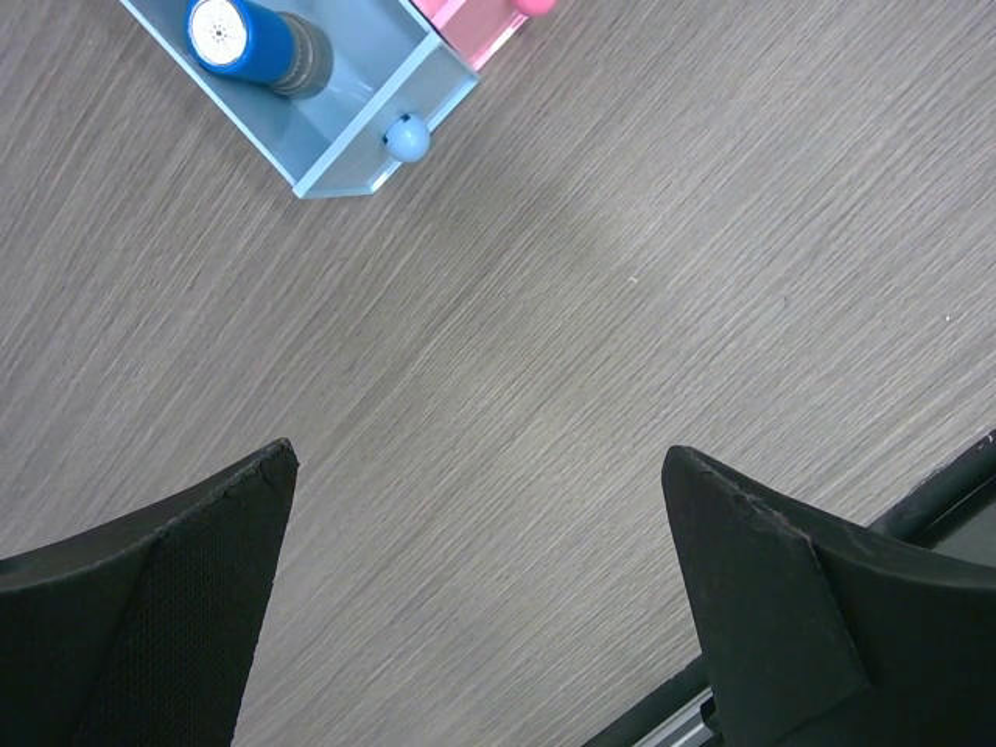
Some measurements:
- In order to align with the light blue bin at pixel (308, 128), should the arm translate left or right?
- I'd say left.
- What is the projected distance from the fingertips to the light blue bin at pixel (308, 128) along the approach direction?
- 17.8 centimetres more.
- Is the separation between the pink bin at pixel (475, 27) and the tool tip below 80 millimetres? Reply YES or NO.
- NO
